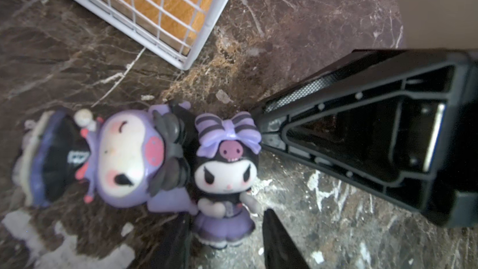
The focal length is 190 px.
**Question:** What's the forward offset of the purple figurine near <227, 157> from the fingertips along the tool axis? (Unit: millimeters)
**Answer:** 5 millimeters from the fingertips.

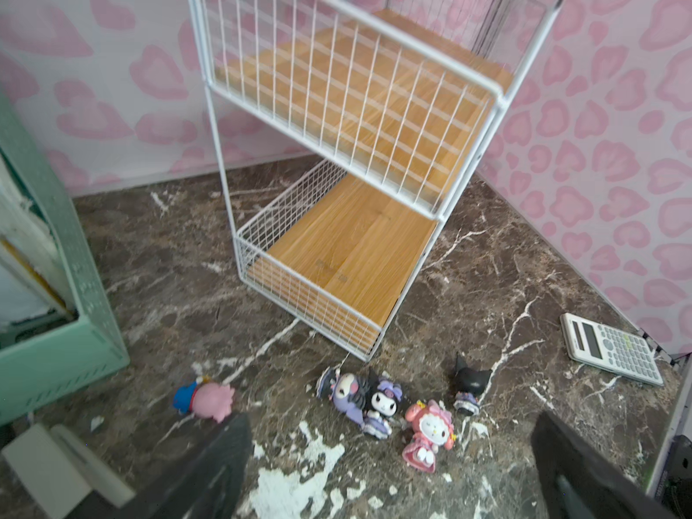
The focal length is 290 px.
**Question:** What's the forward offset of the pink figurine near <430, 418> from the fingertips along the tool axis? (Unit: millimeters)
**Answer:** 150 millimeters from the fingertips.

